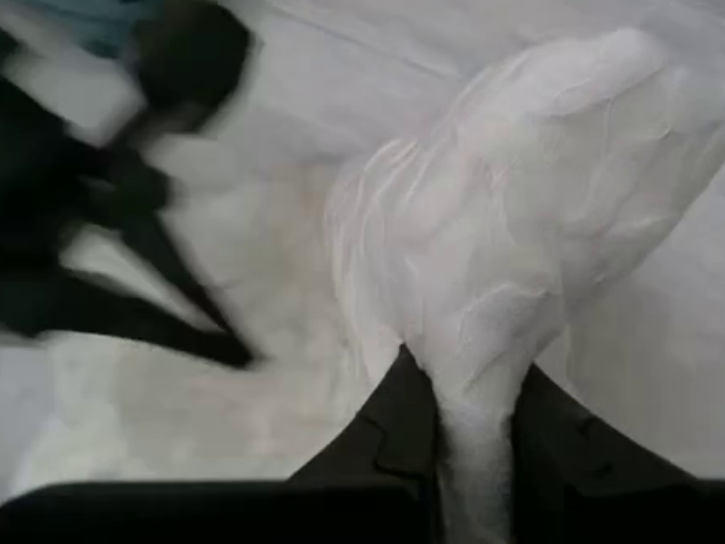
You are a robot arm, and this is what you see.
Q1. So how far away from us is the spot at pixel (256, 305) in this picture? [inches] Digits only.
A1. 12

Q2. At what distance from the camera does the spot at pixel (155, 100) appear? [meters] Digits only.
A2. 0.19

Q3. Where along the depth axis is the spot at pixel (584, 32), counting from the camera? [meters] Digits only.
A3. 0.24

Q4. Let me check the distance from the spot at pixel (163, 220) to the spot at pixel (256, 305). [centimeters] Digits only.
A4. 12

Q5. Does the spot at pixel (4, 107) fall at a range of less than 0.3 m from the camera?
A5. yes

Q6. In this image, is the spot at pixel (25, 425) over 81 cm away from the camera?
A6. no

